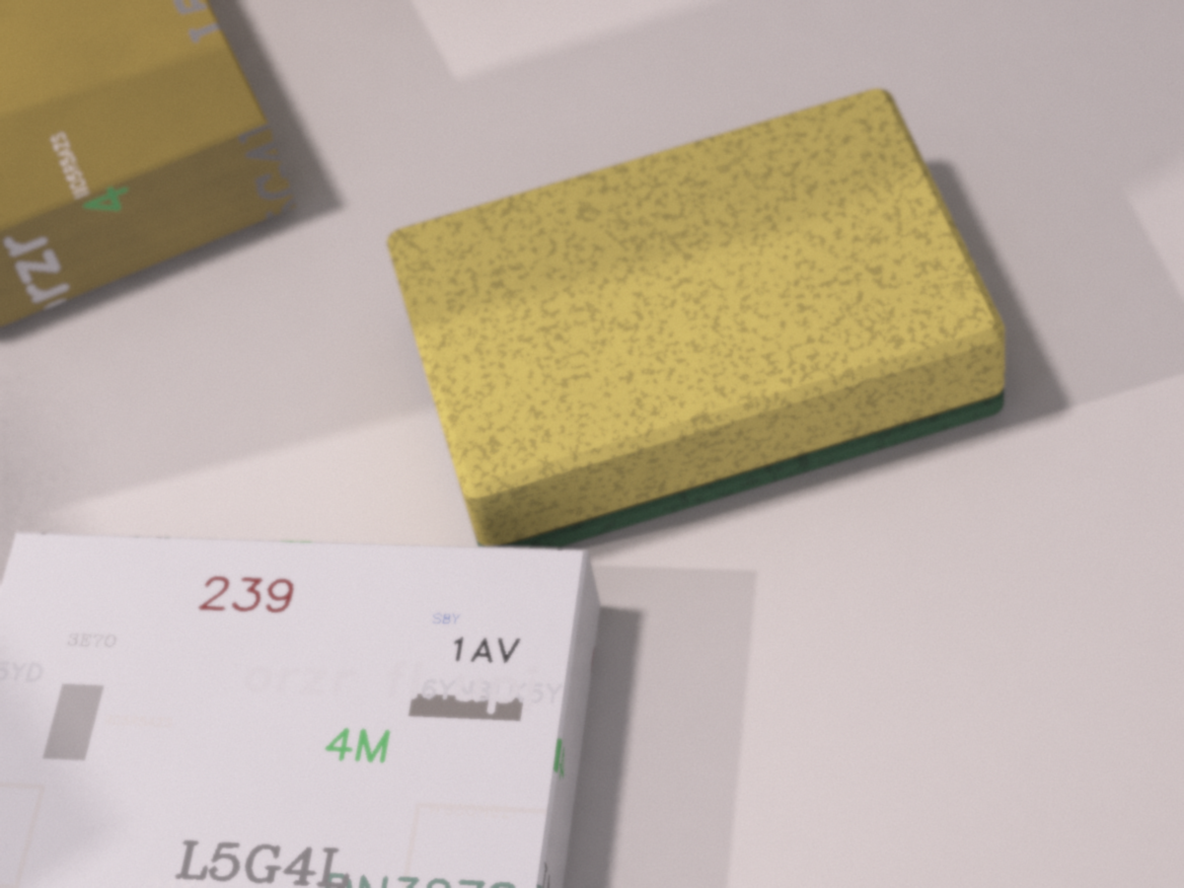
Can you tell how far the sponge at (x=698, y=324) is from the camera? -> ~0.504 m.
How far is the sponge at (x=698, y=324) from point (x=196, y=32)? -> ~0.139 m.
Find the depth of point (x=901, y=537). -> ~0.502 m.
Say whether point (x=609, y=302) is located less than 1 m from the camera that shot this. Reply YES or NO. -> YES.
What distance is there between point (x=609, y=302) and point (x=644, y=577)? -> ~0.055 m.
